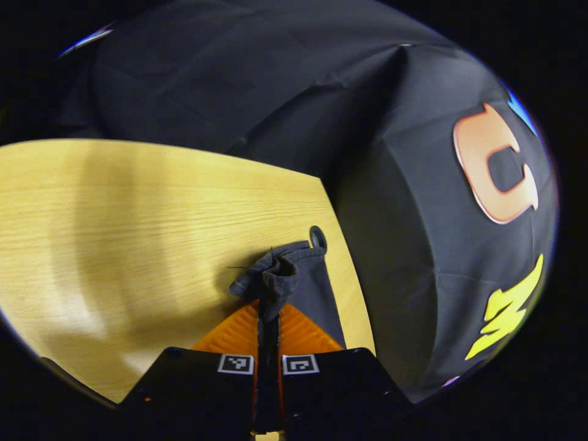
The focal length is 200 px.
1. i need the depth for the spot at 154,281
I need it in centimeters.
10.6 cm
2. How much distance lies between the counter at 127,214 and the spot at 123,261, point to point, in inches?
1.6 in
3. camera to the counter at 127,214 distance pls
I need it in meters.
0.105 m
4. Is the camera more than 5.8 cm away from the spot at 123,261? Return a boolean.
true
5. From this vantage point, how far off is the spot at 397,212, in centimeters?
35.1 cm
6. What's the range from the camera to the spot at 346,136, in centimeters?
41.1 cm
